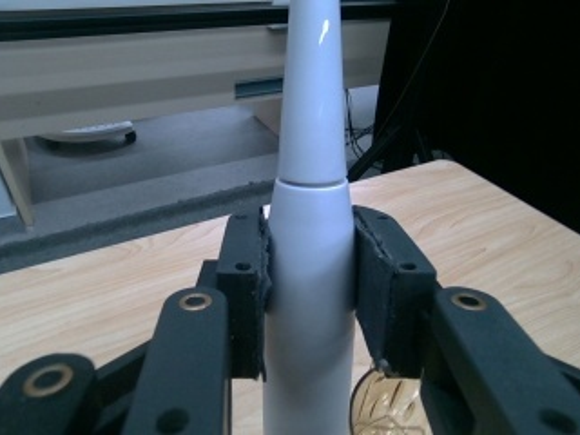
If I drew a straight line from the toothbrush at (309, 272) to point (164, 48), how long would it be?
Roughly 1.28m.
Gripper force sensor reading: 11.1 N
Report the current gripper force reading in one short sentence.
The gripper force reading is 11.1 N.
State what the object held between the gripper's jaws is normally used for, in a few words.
Brushing teeth.
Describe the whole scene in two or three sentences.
A black gripper holds a smooth, pale electric toothbrush handle upright between its two jaws. Below is a light wood-grain tabletop, with a round, clear and amber-toned object partly hidden behind the right jaw. In the background are a grey floor, pale furniture and a dark area on the right.
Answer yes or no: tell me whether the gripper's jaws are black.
Yes, the gripper's jaws are black.
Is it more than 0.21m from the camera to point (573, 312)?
Yes.
